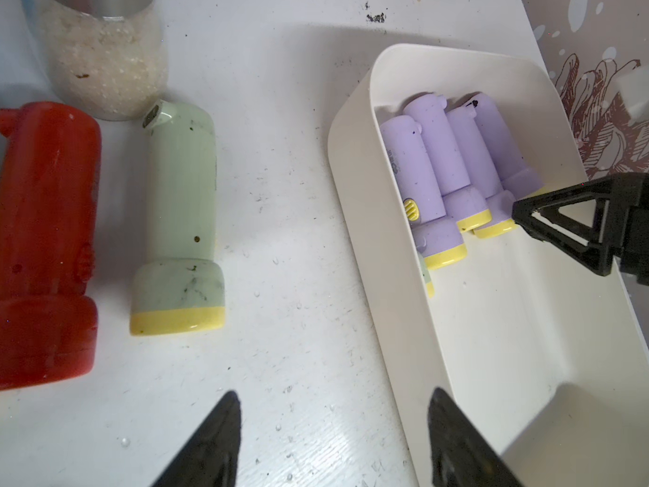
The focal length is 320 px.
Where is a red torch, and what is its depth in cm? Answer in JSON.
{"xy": [39, 239], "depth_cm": 13.8}
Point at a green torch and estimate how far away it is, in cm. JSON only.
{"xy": [180, 220], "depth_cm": 16.6}
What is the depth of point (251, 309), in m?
0.210
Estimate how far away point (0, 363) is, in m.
0.120
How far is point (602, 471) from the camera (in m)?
0.279
